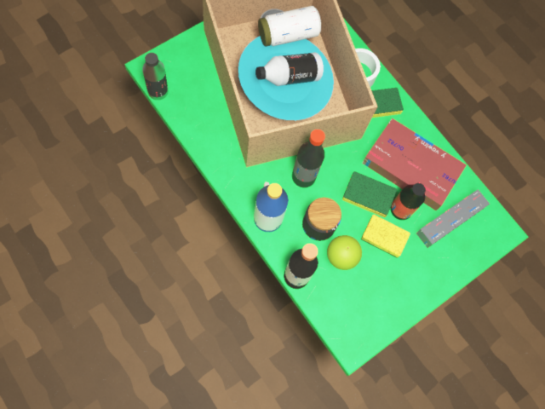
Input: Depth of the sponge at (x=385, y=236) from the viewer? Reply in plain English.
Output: 1.45 m, roughly.
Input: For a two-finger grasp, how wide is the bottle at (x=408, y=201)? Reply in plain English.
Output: Close to 0.05 m.
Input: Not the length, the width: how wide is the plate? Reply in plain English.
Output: About 0.23 m across.
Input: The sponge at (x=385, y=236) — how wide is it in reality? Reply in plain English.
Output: I'd put it at 0.07 m.
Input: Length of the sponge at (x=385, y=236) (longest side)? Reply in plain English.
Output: Around 0.10 m, longest side.
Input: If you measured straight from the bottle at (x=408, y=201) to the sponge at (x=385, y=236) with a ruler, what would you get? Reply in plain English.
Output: Best guess: 0.11 m.
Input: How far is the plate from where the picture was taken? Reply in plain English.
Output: 1.51 m from the camera.
